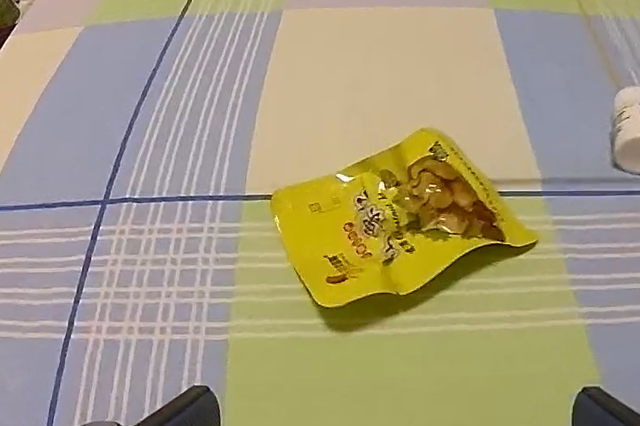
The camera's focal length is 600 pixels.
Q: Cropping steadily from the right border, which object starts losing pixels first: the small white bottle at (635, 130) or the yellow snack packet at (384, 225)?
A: the small white bottle
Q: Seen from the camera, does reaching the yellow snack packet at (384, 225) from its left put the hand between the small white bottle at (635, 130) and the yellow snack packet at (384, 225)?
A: no
